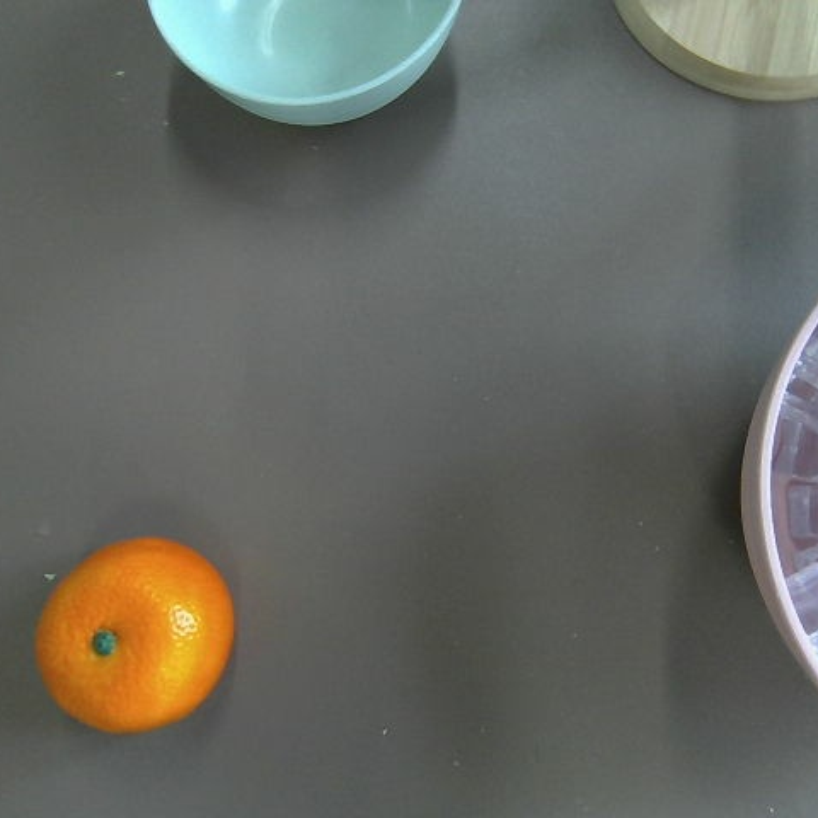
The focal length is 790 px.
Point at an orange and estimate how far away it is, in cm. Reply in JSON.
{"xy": [137, 626], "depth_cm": 28.7}
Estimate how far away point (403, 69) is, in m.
0.31
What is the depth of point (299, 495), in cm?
34.4
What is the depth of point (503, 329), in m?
0.35
